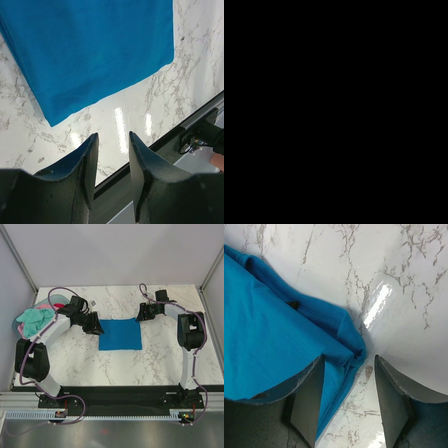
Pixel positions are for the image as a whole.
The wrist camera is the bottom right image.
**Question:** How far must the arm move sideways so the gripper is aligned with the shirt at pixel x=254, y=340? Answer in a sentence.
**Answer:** The off-center distance of the shirt at pixel x=254, y=340 from the gripper centerline is 10.8 cm left.

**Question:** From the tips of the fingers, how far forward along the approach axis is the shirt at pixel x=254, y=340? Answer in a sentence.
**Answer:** The fingertips would come level with the shirt at pixel x=254, y=340 after a forward move of 5.0 cm.

